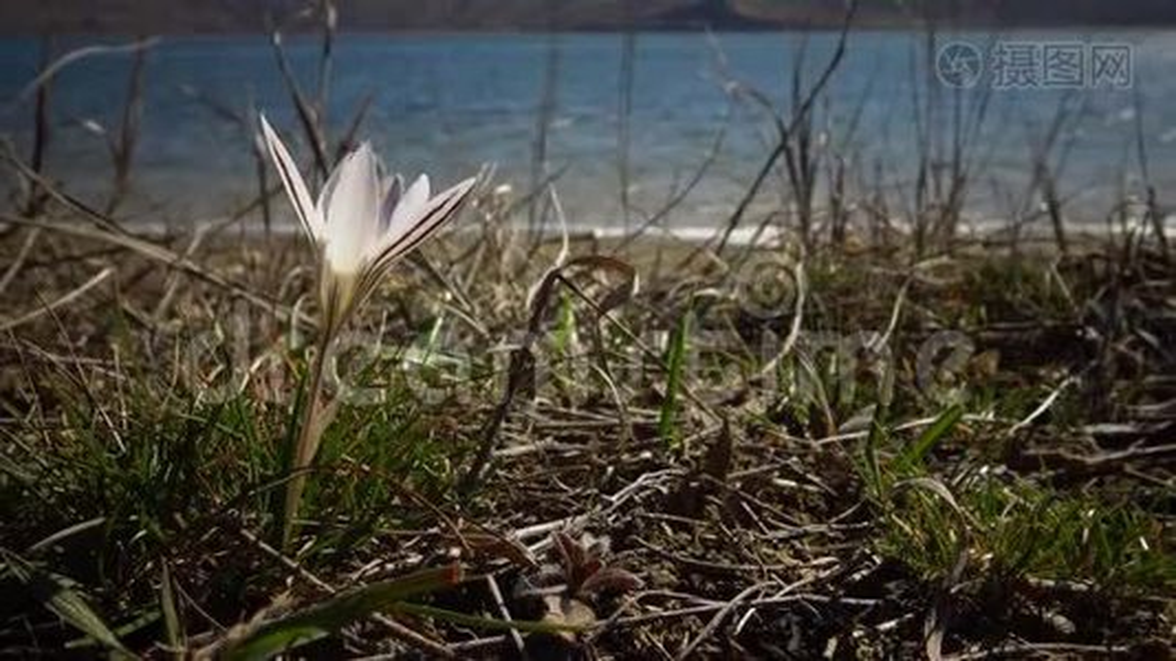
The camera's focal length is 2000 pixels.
The white flower — depth? Give it in centimetres.
42.0 cm.
I need to know: is the point at 448,485 nearer the camera than the flower petal at pixel 351,210 is? True or false?
False.
Any idea how far the flower stem at pixel 307,437 is from the flower petal at pixel 351,210? Give it in centimetres.
5.3 cm.
So how far away from us is the flower stem in this picture? Give it in centimetres.
43.7 cm.
